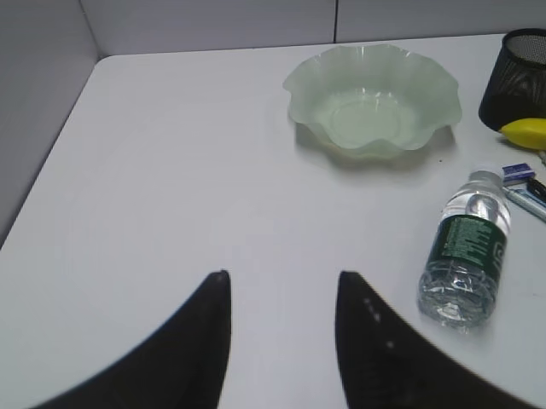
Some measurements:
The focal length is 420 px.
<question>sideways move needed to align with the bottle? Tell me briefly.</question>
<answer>Looks like 14.4 centimetres right.</answer>
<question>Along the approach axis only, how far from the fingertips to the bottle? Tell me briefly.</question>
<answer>19.1 centimetres more.</answer>
